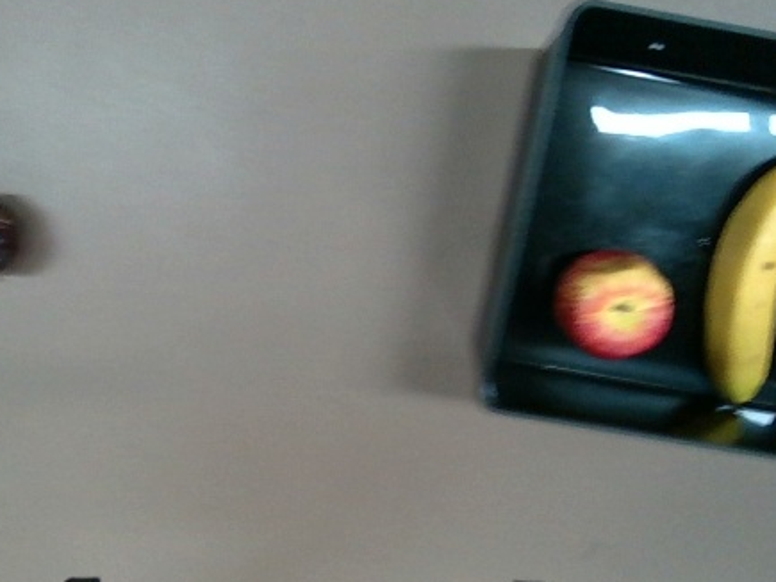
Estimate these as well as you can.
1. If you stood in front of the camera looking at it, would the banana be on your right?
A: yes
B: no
B
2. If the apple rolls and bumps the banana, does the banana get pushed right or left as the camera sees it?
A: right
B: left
A
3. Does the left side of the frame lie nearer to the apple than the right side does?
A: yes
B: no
B
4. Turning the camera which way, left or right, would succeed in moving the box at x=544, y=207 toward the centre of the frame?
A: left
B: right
B
